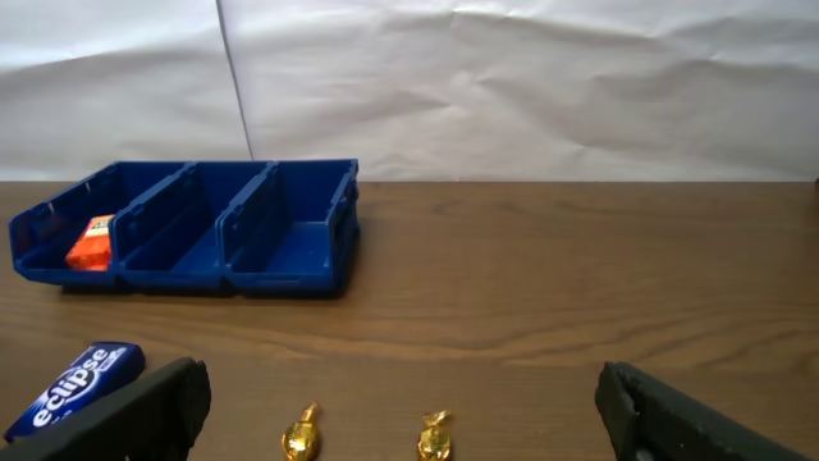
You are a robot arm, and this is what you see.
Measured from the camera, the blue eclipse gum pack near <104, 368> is 0.29 m away.
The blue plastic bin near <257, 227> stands 0.08 m high.
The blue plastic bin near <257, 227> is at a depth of 0.42 m.
